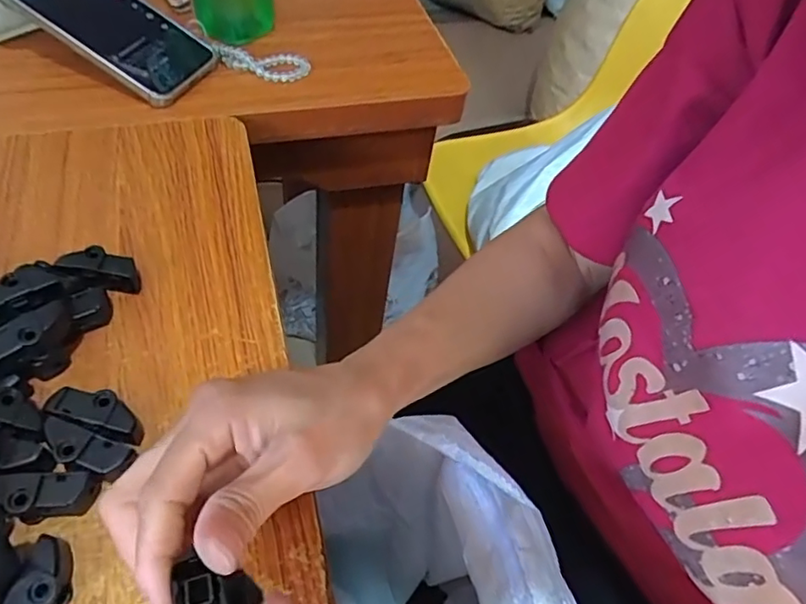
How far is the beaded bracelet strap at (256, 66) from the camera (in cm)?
49.8
